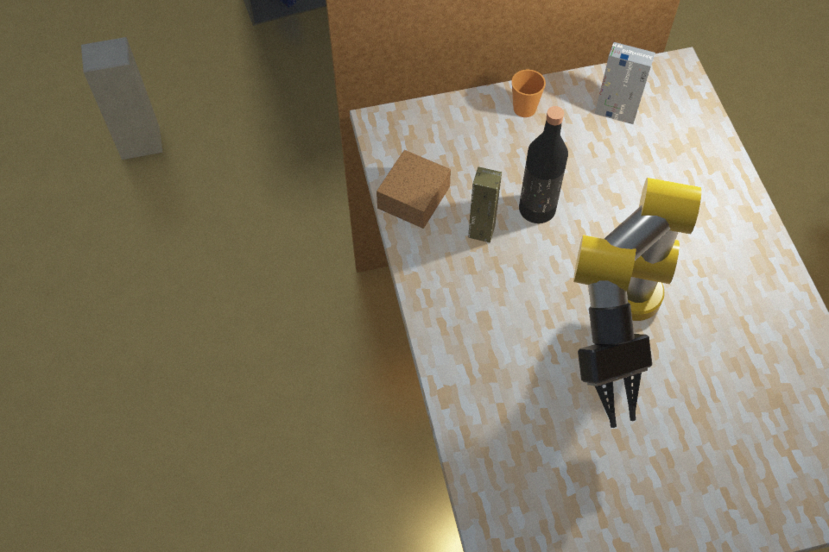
[INFO] the bottle @ 544,171 / the box @ 623,82 distance: 1.1 ft.
[INFO] far object the point at 630,417 vs the point at 529,102: The point at 529,102.
[INFO] the bottle @ 544,171 z-depth: 5.9 ft.
[INFO] farther object (the point at 123,364 | the box @ 623,82): The point at 123,364.
[INFO] farther target (the point at 621,65, the point at 600,329): The point at 621,65.
